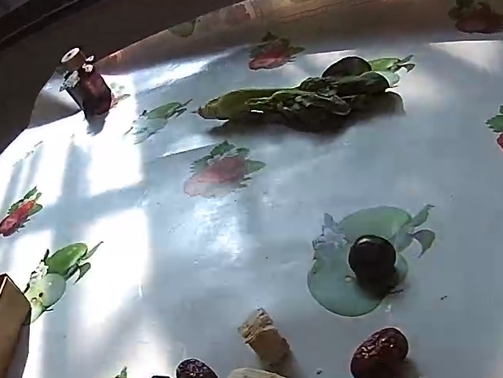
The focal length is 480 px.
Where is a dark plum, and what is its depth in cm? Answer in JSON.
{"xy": [374, 260], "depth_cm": 26.5}
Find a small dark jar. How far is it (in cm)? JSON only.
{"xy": [90, 85], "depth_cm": 63.6}
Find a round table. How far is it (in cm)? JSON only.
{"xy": [490, 269], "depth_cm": 25.3}
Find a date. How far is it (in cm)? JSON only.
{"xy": [378, 354], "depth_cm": 22.0}
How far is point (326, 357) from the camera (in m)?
0.248
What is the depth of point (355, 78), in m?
0.409
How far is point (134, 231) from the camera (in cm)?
38.4
